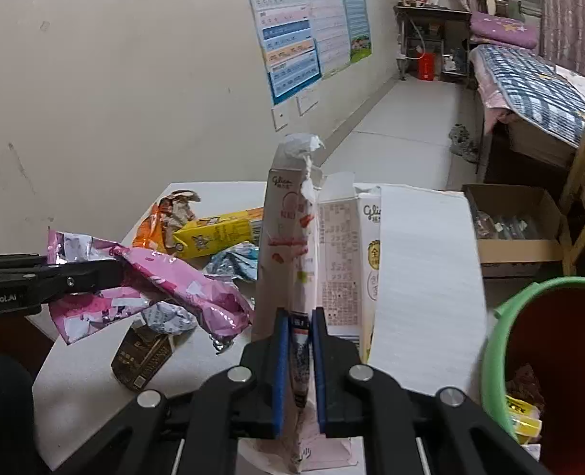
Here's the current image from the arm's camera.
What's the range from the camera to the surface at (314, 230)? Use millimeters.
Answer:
108
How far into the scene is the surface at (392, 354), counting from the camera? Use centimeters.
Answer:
25
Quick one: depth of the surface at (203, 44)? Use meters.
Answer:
0.65
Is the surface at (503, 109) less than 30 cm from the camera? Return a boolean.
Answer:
False
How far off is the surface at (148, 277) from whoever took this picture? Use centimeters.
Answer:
15
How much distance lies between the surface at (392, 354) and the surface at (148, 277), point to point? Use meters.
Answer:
0.22
